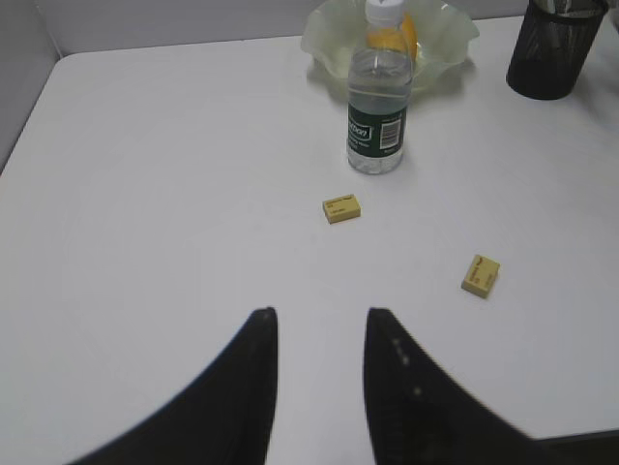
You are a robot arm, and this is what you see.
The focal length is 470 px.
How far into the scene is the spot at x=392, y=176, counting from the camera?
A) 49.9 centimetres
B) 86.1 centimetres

A

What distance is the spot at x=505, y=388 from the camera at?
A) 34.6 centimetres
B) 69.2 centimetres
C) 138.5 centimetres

A

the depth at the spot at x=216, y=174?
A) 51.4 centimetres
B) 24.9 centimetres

A

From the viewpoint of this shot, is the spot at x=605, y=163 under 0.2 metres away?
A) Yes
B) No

B

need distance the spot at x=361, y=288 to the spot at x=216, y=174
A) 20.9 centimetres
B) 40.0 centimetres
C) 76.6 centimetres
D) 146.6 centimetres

A

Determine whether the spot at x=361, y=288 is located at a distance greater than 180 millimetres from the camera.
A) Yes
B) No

A

